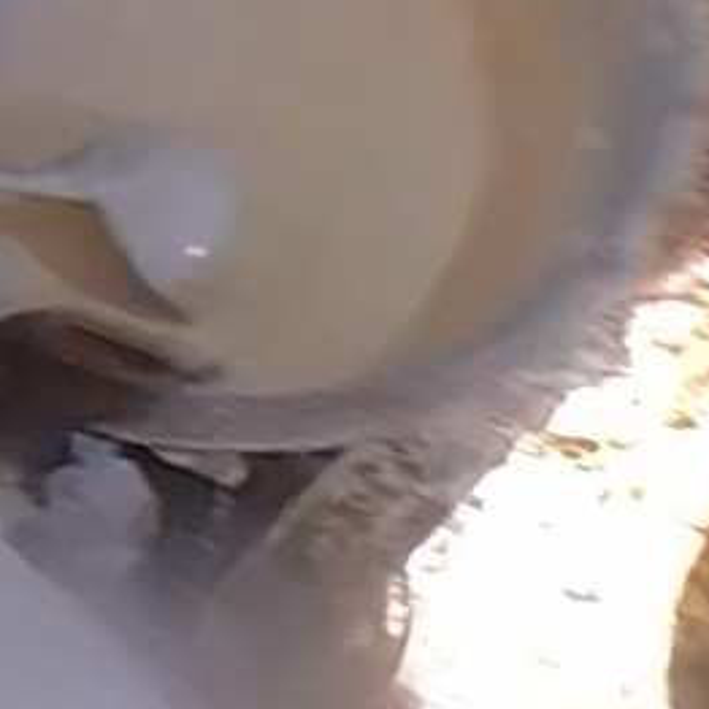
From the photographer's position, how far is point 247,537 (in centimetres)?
86.1

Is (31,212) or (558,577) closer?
(31,212)

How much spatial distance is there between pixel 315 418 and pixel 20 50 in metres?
0.260

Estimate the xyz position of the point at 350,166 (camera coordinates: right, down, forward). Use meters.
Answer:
(-0.002, -0.095, 0.824)

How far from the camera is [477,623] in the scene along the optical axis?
1.341 m

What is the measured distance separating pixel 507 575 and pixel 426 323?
1.912 feet

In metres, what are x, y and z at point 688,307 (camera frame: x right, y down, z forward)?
(0.275, -0.039, 1.336)

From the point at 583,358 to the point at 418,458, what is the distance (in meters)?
0.135

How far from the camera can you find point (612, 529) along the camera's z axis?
1.339m

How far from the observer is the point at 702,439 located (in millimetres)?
1334

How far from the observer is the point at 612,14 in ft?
2.591

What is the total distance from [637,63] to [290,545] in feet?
1.577

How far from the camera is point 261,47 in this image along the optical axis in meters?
0.831

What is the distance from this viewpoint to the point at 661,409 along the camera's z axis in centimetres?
133.6

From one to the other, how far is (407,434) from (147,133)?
1.198ft

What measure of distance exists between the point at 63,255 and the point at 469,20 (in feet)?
0.773

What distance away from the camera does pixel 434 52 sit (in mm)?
823

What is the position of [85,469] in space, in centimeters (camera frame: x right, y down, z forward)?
(-13.6, 5.8, 83.3)

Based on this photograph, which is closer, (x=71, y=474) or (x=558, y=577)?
(x=71, y=474)

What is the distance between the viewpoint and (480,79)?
32.14 inches

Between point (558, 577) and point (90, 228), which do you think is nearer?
point (90, 228)
